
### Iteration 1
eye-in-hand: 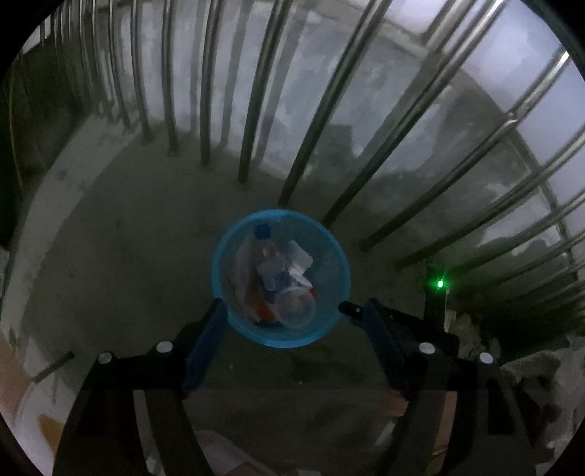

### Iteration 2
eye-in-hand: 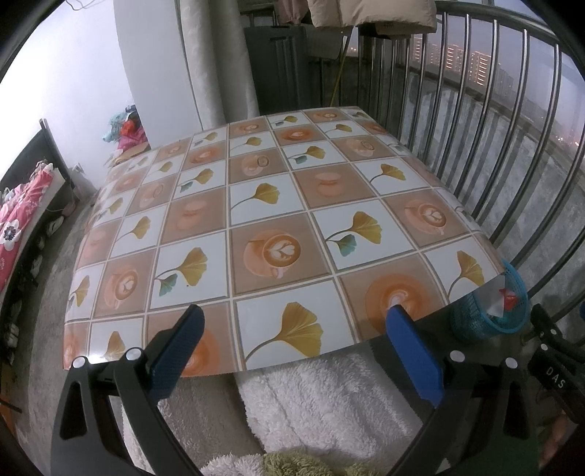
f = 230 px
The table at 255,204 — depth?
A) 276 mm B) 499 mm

A

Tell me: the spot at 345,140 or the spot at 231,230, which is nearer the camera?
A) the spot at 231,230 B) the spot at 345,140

A

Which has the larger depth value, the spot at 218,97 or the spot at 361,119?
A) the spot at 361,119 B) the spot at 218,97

B

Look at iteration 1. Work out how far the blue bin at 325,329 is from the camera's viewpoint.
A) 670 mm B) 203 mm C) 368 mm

C

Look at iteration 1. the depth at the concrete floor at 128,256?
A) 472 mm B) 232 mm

A

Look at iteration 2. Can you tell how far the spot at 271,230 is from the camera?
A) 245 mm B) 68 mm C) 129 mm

A

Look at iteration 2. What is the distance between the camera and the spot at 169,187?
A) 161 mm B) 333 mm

B

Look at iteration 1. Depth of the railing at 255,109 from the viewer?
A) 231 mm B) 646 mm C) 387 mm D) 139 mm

C

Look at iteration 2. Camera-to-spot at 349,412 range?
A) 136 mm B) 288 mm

A

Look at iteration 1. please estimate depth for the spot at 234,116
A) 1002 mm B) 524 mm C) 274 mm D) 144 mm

B

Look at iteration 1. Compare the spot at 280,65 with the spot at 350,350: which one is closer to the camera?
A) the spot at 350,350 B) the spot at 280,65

B

